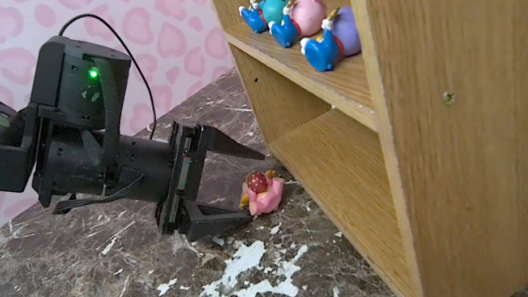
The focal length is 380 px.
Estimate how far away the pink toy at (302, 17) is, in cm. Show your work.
Actual span ≈ 4.8 cm
Endpoints: (273, 35), (325, 5)
Span in pixels = √((325 − 273)² + (35 − 5)²) = 60 px
Distance from the camera = focal length × actual span / span in pixels = 380 × 4.8 / 60 = 30.4 cm
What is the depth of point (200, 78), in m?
0.92
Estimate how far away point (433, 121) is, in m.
0.18
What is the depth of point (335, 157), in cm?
43.8
